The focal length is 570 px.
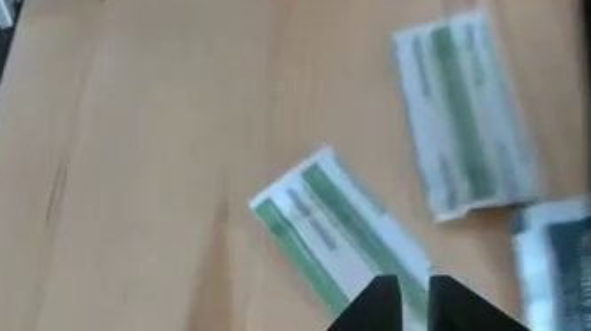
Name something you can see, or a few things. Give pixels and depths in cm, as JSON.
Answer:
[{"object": "green strip", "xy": [341, 242], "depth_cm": 18.8}]

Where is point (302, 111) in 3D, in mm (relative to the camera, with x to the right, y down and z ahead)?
(3, -21, 223)

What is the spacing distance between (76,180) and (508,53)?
0.180m

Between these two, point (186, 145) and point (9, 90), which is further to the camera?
point (9, 90)

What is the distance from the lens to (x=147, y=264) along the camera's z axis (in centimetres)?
21.3

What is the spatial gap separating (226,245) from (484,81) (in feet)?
0.357

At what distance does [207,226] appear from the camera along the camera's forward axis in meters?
0.212

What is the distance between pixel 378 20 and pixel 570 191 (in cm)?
10.6

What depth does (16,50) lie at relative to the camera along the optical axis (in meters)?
0.313

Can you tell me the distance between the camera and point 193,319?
0.639 ft

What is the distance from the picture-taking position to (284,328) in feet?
0.594

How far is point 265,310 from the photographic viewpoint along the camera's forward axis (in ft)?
0.612

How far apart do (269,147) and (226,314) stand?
65 millimetres

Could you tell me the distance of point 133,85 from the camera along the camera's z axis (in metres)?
0.266

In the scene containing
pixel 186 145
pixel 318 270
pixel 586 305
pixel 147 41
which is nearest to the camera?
pixel 586 305

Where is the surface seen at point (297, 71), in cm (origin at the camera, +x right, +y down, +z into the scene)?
(0.2, -3.8, 23.5)

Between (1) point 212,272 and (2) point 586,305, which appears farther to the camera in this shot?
(1) point 212,272

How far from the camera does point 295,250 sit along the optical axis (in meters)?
0.192
